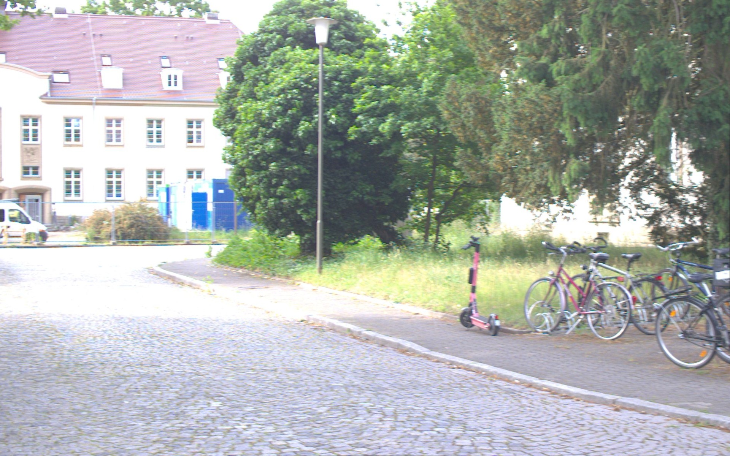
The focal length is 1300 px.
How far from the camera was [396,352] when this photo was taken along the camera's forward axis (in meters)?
14.9

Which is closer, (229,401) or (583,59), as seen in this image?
(229,401)

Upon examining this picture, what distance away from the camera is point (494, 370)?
1324 centimetres

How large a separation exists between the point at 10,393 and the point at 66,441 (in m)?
2.54

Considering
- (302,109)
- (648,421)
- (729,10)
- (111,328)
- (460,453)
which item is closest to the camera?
(460,453)

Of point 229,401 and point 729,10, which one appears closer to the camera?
point 229,401

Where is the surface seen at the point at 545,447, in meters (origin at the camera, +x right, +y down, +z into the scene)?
(1.21, 1.48, 8.63)

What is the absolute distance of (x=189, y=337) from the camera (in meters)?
16.0

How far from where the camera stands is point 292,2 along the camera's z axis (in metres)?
32.4

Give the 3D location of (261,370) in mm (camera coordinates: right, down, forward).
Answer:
(-976, 1413, 12620)

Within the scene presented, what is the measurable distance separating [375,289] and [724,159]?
21.4 feet

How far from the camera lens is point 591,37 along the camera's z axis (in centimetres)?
2233

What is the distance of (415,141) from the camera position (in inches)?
1149

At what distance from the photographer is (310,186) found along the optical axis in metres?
29.9

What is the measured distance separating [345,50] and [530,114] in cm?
1011

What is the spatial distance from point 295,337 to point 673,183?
10591mm

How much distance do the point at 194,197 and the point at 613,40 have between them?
54627 millimetres

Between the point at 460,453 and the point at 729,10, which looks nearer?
the point at 460,453

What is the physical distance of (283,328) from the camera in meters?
17.6

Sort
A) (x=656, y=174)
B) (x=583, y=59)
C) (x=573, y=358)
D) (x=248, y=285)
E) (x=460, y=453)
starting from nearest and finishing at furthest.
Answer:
(x=460, y=453) → (x=573, y=358) → (x=583, y=59) → (x=656, y=174) → (x=248, y=285)

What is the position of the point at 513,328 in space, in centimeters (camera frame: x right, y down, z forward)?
(193, 134, 1668)

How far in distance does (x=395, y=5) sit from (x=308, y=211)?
5462 millimetres

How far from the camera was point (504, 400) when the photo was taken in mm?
11085
